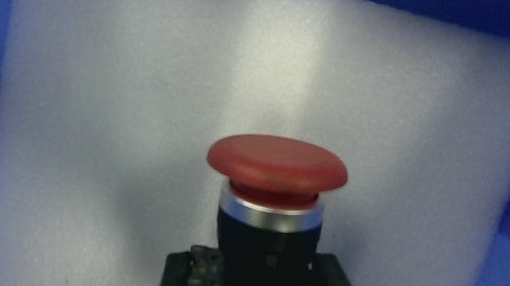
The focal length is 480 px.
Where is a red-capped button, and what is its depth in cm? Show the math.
Pixel: (281, 171)
Edges: (208, 162), (346, 180)
Size in the image = sqrt((346 - 208)^2 + (180 - 162)^2) = 139 px
Physical size: about 3.8 cm
Depth = focal length * physical size / size in the image = 480 * 3.8 / 139 = 13.1 cm
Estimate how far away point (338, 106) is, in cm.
15.9
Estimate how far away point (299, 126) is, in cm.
16.0
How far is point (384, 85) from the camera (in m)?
0.158
